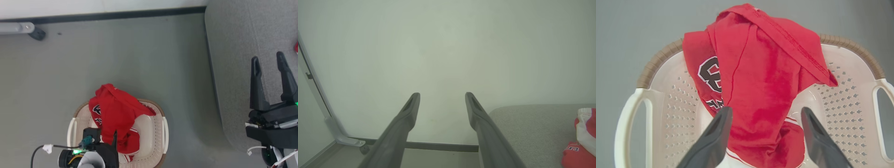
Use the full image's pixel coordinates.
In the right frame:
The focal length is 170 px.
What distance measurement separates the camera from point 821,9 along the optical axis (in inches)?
16.25

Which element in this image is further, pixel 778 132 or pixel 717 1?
pixel 717 1

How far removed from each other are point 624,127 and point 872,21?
20.96 inches

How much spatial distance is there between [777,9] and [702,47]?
0.247 metres

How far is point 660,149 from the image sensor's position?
214mm

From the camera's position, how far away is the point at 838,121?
10.95 inches

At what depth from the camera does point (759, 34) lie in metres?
0.226

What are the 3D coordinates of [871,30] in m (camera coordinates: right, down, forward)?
(0.313, -0.135, 0.408)

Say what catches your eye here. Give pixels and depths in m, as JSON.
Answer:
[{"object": "clothing", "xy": [761, 88], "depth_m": 0.234}, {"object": "basket", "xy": [854, 112], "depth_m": 0.248}]

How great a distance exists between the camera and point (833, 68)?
0.889 feet

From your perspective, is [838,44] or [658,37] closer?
[838,44]

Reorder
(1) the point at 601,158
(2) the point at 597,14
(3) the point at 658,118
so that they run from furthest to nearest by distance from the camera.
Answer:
(2) the point at 597,14
(1) the point at 601,158
(3) the point at 658,118

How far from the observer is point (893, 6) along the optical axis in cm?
42.6

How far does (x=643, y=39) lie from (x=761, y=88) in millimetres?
277

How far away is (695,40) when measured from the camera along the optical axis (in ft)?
0.732

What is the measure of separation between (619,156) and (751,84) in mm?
158

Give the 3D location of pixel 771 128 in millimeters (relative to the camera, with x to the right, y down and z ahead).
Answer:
(37, 62, 239)

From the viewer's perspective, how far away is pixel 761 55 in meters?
0.227
